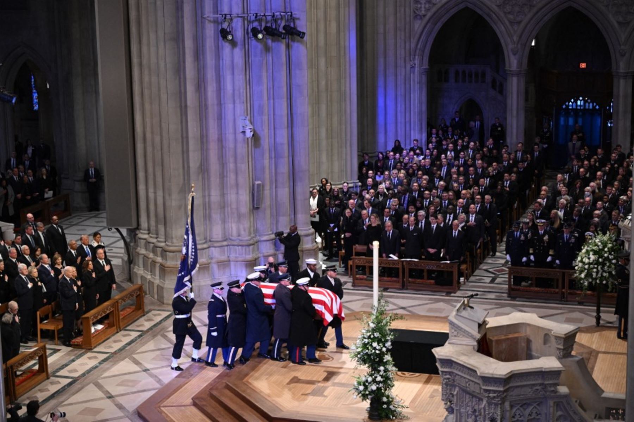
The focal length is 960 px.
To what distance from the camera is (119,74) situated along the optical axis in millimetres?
20750

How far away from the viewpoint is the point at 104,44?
20.7 m

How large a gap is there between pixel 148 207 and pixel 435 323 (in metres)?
7.24

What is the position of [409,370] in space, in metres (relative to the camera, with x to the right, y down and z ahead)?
(1.48, 2.54, 15.30)

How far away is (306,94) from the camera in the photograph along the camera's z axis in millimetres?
21125

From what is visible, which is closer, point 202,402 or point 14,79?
point 202,402

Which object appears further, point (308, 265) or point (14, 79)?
point (14, 79)

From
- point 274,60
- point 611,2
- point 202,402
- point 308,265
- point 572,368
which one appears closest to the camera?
point 572,368

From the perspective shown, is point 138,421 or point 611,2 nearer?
point 138,421

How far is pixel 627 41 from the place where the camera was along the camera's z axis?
30.6m

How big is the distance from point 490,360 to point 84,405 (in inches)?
279

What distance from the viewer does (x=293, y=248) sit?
66.6 feet

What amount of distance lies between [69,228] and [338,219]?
895 centimetres

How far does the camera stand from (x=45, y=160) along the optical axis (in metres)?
29.7

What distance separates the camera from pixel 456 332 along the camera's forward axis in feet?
38.3

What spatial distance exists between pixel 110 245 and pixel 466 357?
1637 centimetres

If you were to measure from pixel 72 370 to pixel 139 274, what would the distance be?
16.2 ft

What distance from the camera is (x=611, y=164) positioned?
26641 millimetres

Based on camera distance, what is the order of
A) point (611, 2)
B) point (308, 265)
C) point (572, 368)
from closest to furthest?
1. point (572, 368)
2. point (308, 265)
3. point (611, 2)

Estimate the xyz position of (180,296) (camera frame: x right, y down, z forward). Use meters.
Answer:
(-2.28, 1.43, 16.03)

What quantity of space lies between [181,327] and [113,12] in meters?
7.92

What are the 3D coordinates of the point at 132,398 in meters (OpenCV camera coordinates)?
(-2.92, 2.97, 15.16)

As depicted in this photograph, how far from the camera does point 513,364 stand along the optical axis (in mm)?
10695
